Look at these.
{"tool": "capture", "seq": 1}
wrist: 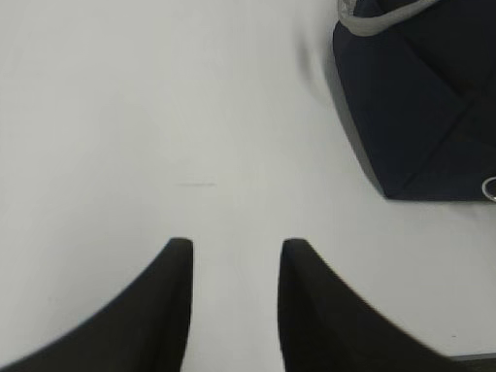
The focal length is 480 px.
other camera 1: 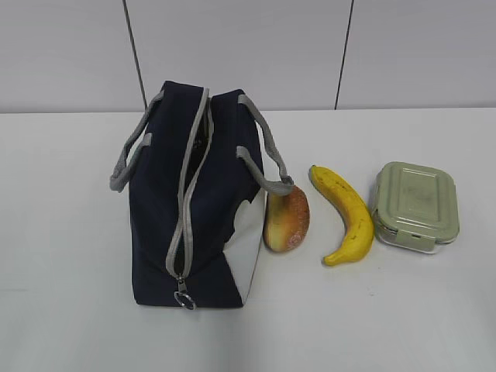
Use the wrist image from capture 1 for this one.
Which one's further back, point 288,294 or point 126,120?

Point 126,120 is further away.

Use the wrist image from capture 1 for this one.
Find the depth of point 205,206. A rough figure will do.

42 centimetres.

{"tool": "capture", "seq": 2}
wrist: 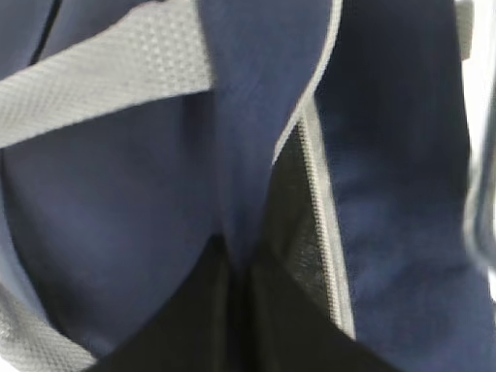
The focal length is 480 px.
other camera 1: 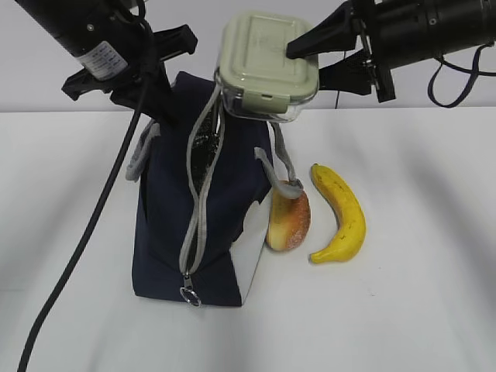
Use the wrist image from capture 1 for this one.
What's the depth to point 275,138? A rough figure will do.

Around 46 centimetres.

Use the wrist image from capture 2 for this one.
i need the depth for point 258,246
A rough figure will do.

Approximately 11 centimetres.

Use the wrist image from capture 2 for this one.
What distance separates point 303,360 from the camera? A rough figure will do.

About 7 centimetres.

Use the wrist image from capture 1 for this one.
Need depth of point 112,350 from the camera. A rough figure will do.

Approximately 7 centimetres.

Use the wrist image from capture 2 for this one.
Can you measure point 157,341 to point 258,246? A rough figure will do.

I get 4 centimetres.

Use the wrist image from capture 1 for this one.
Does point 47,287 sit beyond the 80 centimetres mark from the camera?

nope

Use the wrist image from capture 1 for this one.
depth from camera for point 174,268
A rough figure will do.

Its depth is about 10 centimetres.

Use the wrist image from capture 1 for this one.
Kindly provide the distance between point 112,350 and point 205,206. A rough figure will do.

They're about 35 centimetres apart.

